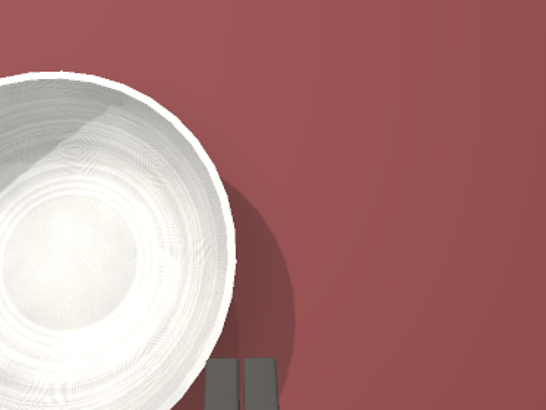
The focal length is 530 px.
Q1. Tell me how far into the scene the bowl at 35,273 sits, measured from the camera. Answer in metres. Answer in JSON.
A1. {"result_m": 0.220}

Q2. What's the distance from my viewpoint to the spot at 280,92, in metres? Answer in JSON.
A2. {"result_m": 0.246}

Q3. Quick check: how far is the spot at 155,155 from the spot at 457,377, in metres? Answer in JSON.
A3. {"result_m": 0.157}

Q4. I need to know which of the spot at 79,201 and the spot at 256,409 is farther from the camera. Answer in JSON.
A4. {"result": "spot at 79,201"}

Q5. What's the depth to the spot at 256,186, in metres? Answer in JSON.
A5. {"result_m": 0.239}

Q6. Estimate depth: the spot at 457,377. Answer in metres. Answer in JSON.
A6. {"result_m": 0.233}

